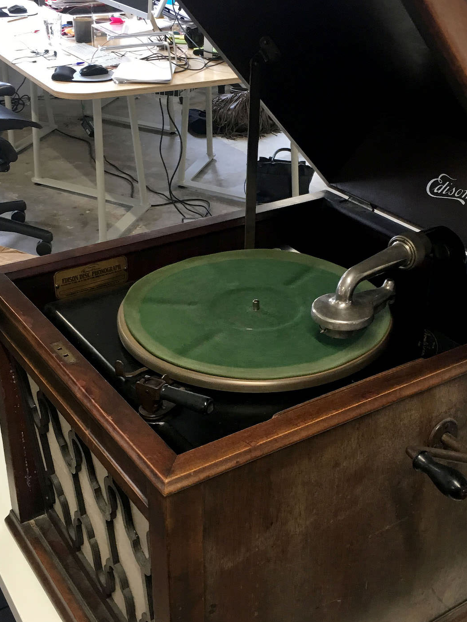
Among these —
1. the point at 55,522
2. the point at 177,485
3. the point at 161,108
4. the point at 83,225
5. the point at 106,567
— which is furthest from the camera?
the point at 161,108

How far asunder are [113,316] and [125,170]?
352 cm

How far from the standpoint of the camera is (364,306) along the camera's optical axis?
28.9 inches

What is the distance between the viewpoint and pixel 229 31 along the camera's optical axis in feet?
3.19

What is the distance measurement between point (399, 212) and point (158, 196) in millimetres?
2978

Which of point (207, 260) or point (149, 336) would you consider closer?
point (149, 336)

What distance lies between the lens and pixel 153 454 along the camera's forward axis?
594 mm

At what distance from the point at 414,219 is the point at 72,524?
22.5 inches

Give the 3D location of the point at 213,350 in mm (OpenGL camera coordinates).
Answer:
(-20, -39, -764)

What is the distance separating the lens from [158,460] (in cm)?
59

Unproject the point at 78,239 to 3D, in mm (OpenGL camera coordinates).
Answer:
(-686, 316, -3465)

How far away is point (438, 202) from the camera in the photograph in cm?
94

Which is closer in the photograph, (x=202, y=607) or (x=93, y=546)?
(x=202, y=607)

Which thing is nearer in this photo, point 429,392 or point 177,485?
point 177,485

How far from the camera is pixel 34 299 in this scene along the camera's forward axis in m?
0.92

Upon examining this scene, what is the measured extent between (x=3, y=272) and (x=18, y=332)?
96 mm

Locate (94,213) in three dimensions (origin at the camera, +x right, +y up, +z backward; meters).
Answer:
(-0.66, 0.47, -3.74)

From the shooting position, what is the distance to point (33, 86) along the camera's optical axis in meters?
4.23

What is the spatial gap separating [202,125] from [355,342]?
13.8 ft

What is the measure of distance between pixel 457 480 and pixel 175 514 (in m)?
0.25

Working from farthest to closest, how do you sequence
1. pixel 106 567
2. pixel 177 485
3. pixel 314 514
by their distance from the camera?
1. pixel 106 567
2. pixel 314 514
3. pixel 177 485

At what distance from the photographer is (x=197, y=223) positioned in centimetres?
103

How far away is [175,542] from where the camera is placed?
0.59m
